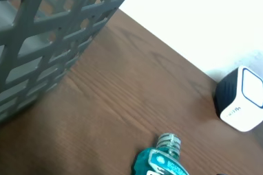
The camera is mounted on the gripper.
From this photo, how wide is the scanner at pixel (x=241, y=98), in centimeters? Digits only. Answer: 12.3
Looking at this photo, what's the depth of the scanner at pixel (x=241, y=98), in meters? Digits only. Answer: 0.449
